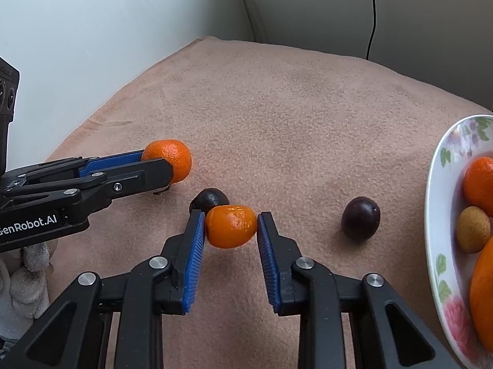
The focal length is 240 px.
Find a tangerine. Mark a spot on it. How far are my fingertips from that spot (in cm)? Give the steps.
Where the fingertips would meet: pixel (230, 223), depth ≈ 12.9 cm
Tangerine: pixel (172, 150), depth ≈ 15.6 cm
Forward = object depth − fingertip depth = 15.6 − 12.9 = 2.7 cm
Right of the fingertips ≈ -3.9 cm
Down from the fingertips ≈ -4.2 cm
Straight-line distance = √(forward² + right² + down²) = √(2.7² + (-3.9)² + (-4.2)²) = 6.3 cm
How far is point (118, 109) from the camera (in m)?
0.301
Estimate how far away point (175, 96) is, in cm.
27.7
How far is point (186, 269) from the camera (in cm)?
7.6
